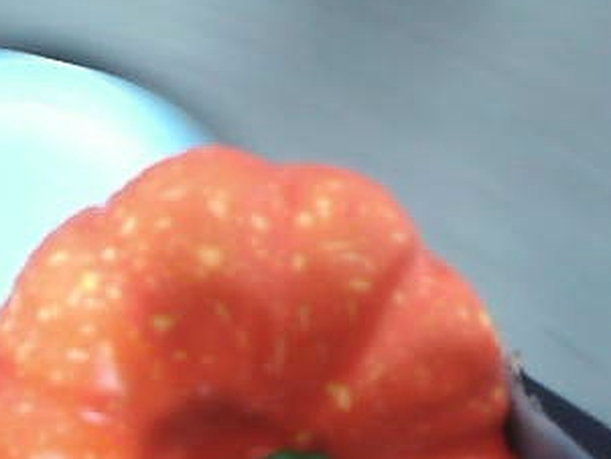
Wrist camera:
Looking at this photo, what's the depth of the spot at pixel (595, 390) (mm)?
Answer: 429mm
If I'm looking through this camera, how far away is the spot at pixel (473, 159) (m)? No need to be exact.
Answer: 0.42m
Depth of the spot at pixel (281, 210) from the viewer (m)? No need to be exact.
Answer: 0.11m
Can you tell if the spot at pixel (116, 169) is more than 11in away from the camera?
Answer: yes
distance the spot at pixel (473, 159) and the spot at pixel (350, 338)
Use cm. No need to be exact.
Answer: 32cm
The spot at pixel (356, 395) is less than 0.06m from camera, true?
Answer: no
